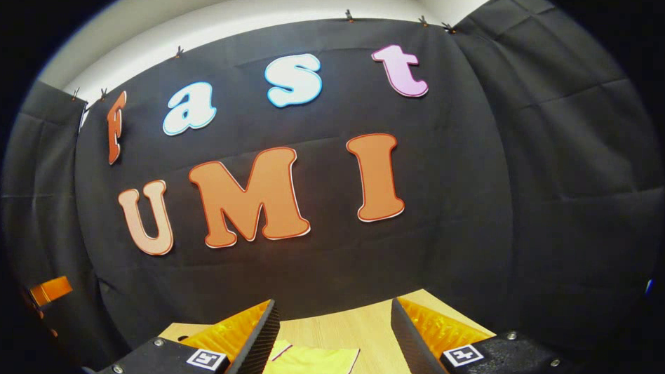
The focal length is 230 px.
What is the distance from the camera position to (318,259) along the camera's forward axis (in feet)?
2.32

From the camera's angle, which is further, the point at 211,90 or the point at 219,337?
the point at 211,90

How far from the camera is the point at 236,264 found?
0.67 m

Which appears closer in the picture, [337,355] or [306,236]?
[337,355]

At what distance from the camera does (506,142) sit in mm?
666

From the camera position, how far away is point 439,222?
2.499ft

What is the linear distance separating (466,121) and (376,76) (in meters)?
0.39

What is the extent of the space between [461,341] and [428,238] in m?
0.77

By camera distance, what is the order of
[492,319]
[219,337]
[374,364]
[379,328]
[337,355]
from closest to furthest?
[219,337], [374,364], [337,355], [379,328], [492,319]

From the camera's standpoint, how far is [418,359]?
69 millimetres

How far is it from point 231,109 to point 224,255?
1.817ft

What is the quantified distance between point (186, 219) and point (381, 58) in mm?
952

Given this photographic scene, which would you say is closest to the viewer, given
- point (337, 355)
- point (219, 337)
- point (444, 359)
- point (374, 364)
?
point (444, 359)

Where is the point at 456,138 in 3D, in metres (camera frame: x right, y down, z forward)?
(0.467, -0.217, 0.745)

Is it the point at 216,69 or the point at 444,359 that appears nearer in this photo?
the point at 444,359

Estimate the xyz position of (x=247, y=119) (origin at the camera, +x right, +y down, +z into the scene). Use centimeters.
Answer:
(-26.9, -25.1, 66.1)

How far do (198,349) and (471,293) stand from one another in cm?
105.1

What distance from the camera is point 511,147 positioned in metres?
0.65

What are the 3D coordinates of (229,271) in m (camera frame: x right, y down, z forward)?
(-0.354, 0.321, 0.663)

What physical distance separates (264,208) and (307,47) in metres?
0.68

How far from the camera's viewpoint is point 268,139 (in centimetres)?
67.0

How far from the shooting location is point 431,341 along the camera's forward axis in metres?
0.08

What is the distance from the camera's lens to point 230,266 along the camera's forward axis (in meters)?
0.66
